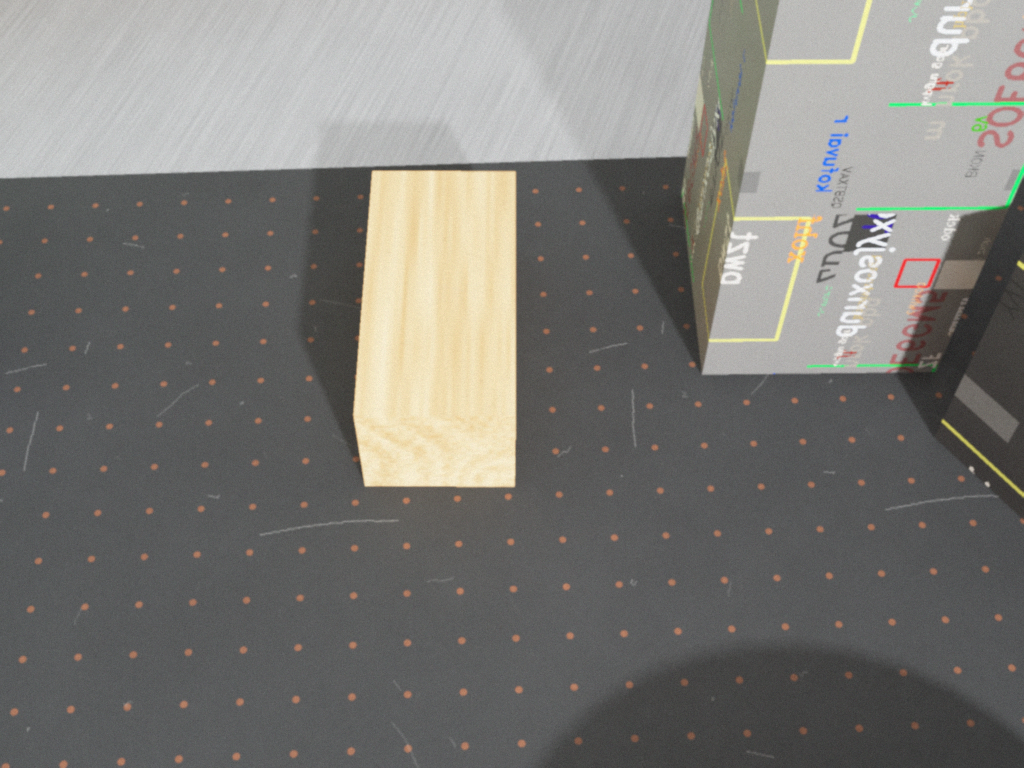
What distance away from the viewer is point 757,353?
40.9cm

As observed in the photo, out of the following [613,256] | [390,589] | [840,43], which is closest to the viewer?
[840,43]

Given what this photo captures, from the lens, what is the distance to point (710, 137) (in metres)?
0.40

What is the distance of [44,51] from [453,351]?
22.2cm

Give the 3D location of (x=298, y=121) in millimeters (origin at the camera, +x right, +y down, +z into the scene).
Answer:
(-73, -90, 478)

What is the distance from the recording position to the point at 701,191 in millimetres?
415

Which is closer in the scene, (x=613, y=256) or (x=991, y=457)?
(x=991, y=457)

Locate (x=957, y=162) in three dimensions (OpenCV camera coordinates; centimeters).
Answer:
(11.0, -5.5, 34.4)

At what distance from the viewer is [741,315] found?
1.292 feet

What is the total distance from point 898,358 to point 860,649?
0.09 metres

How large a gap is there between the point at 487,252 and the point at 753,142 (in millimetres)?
92

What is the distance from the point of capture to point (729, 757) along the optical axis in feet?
1.16

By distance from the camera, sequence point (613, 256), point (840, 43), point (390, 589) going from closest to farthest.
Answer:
point (840, 43) → point (390, 589) → point (613, 256)

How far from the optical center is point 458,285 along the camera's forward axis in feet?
1.28

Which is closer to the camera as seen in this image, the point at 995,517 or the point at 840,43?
the point at 840,43

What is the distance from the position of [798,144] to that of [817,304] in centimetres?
6.6

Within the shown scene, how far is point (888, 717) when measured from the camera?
35.8cm

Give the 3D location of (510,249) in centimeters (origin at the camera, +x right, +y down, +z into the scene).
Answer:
(0.0, -3.8, 39.8)

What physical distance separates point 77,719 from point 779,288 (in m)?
0.22

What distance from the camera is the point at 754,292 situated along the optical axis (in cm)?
38.5

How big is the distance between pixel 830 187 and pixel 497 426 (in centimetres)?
10.6

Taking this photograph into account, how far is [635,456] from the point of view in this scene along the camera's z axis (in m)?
0.40
